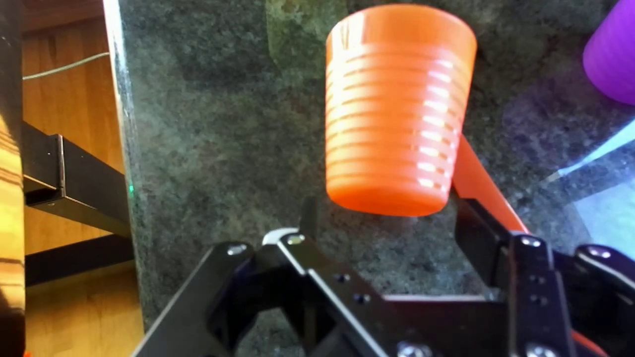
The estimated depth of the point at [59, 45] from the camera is 130.0 cm.
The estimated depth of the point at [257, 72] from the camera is 23.5 cm.
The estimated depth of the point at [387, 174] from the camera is 15.0 cm.
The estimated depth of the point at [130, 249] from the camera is 100.4 cm.
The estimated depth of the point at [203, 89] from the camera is 23.2 cm.
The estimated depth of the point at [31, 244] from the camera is 107.3 cm.
